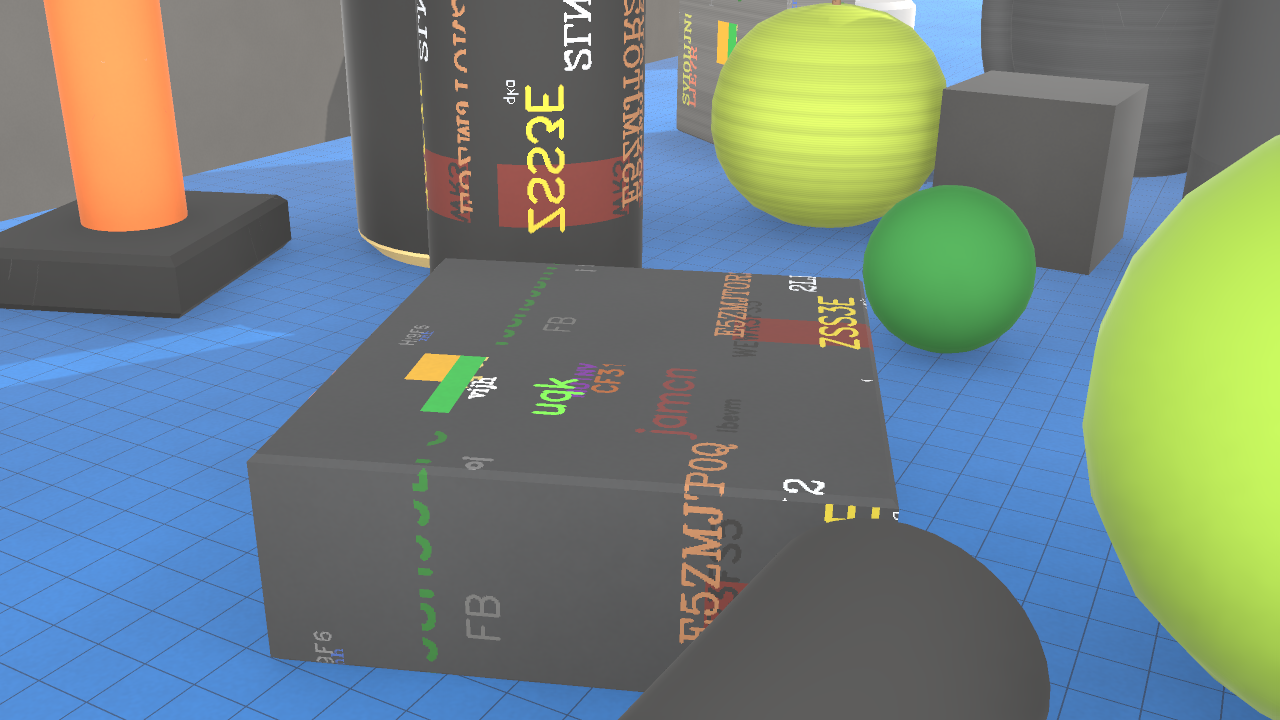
Prompt: What depth would a depth sensor at the camera report for the box located at (564, 468)? A rough figure will do.
Response: Around 14 cm

Prompt: how far away is the ball located at (949, 269) from the camera in this shot
A rough figure will do.
Response: Around 24 cm

Prompt: Tell me if the box located at (564, 468) is wider than 14 cm.
Response: No

Prompt: the ball located at (949, 269), width
A rough figure will do.
Response: Around 3 cm

Prompt: Estimate the distance from the camera to the block located at (1047, 156). A rough figure will do.
Response: Around 31 cm

Prompt: How far from the ball located at (949, 269) is the block located at (1047, 156)? A rough figure will do.
Response: Around 9 cm

